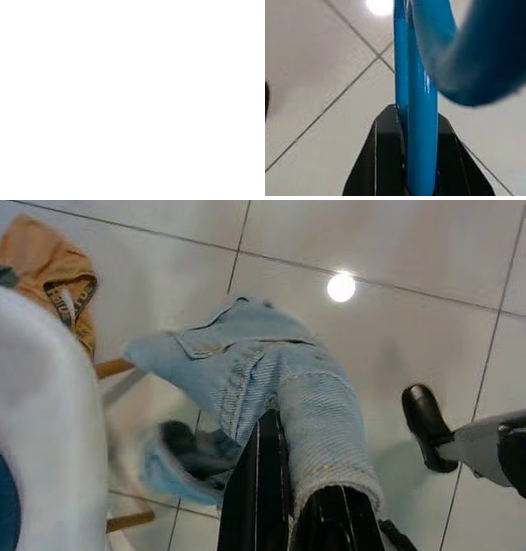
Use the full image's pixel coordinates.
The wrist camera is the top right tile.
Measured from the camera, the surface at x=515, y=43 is 48mm away.
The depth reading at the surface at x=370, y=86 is 639mm.
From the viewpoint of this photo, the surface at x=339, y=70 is 619mm away.
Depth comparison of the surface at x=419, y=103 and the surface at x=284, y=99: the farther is the surface at x=284, y=99.
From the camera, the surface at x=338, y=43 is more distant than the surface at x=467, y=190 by 540mm.
